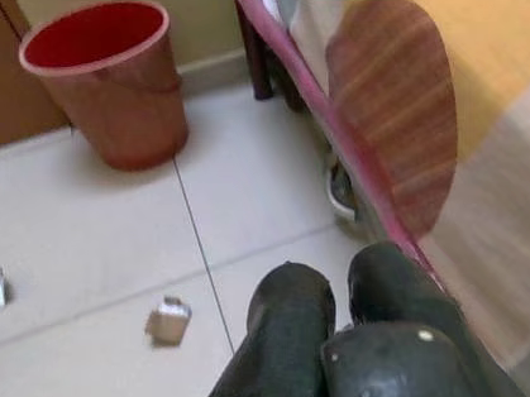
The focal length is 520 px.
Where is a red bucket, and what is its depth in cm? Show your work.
Position in the image: (129, 128)
Endpoints: (55, 98), (177, 75)
Size in the image = √((177 − 55)² + (98 − 75)²) = 124 px
Real size ≈ 24.3 cm
Distance from the camera = focal length × real size / size in the image = 520 × 24.3 / 124 = 101.9 cm
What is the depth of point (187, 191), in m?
1.129
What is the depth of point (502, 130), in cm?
40.9
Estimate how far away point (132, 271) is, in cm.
101.4
